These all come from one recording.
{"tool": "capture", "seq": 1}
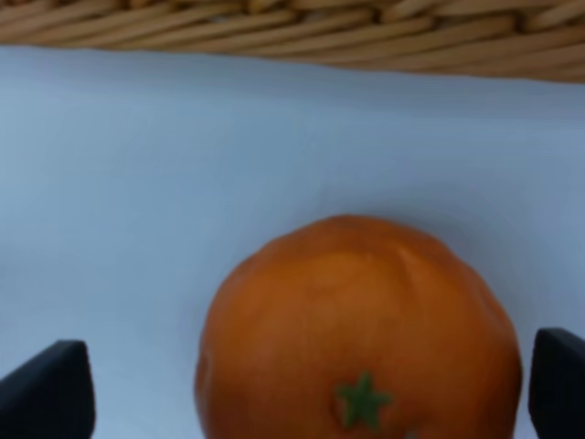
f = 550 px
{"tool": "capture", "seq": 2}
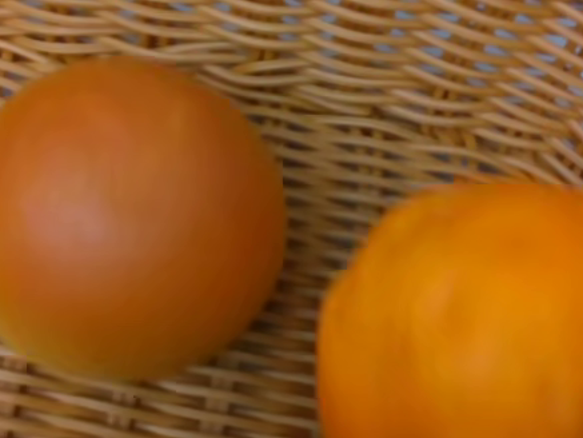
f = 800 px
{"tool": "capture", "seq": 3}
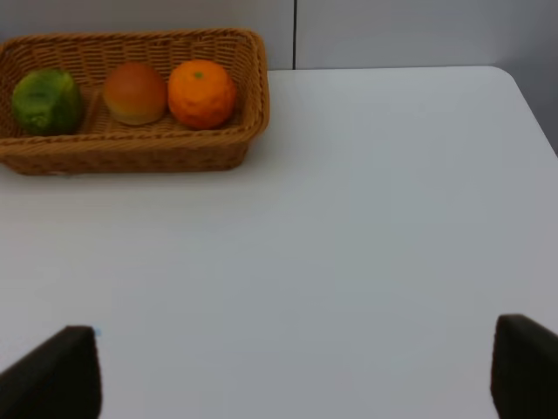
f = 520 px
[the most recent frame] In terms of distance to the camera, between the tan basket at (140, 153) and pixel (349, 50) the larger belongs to pixel (349, 50).
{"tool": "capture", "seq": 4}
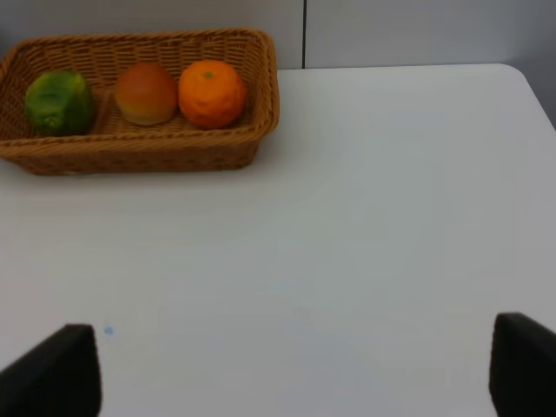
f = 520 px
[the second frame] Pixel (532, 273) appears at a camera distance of fourteen centimetres.
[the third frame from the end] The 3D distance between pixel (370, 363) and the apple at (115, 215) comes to six centimetres.
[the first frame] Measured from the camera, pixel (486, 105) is seventeen centimetres away.
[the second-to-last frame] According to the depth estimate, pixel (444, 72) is sixty-nine centimetres from the camera.
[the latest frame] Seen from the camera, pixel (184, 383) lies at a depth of forty centimetres.
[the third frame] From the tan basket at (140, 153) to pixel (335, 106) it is twenty-five centimetres.
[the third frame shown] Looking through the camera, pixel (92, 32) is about sixty-one centimetres away.
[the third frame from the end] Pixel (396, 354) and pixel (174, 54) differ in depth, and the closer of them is pixel (396, 354).
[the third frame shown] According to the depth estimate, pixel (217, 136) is forty-nine centimetres from the camera.
